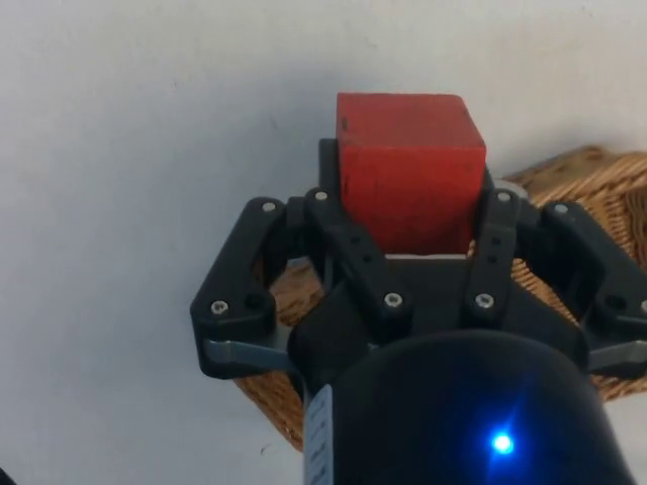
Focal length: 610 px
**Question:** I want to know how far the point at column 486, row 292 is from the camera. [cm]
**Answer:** Roughly 13.9 centimeters.

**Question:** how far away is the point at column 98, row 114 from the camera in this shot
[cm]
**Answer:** I'd estimate 35.1 centimeters.

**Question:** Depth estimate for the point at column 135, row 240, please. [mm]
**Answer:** Roughly 406 millimeters.

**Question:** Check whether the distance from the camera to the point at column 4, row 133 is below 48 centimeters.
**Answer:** yes

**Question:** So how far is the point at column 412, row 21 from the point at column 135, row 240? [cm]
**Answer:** Just about 22.0 centimeters.

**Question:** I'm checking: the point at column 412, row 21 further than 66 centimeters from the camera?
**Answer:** no

